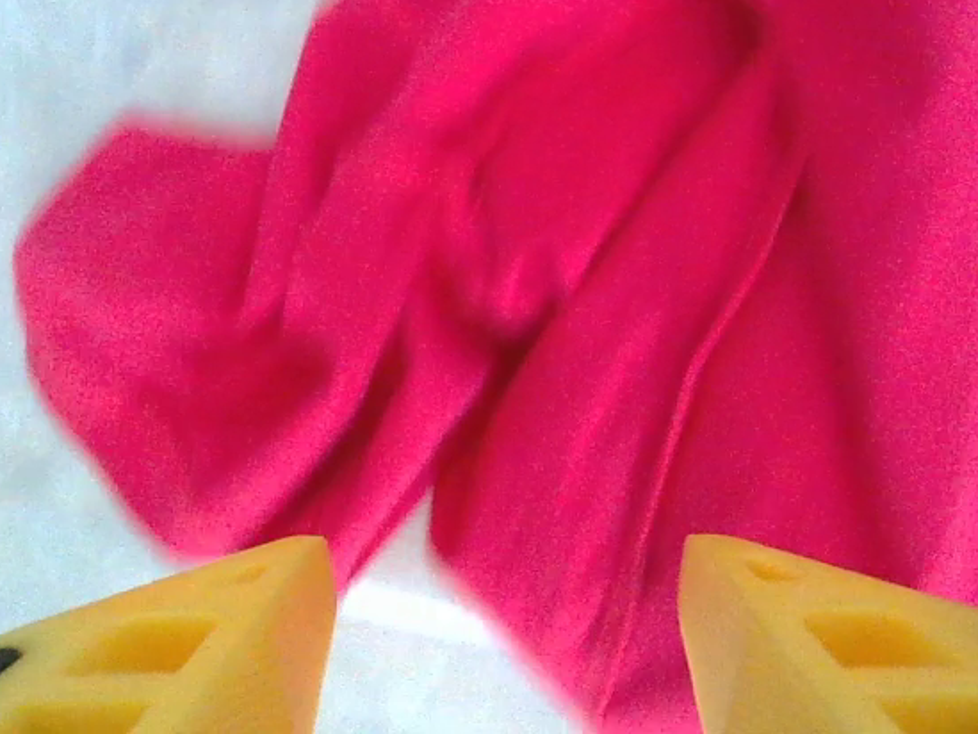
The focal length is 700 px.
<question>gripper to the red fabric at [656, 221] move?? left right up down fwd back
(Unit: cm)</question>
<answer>To get to the red fabric: 4 centimetres right, 2 centimetres up and 9 centimetres forward.</answer>
